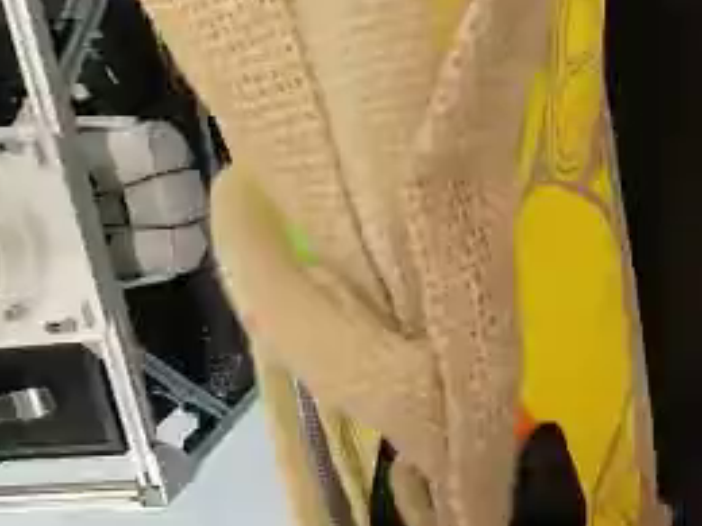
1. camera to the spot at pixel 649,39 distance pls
36.5 cm
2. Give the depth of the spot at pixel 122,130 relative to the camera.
70.4 cm
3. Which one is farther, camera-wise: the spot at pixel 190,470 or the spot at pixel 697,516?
the spot at pixel 190,470
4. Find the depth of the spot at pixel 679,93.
36.7 cm
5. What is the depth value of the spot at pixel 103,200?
71.2 cm
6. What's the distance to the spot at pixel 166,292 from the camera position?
83.2 cm
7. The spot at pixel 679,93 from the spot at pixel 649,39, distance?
3.7 cm
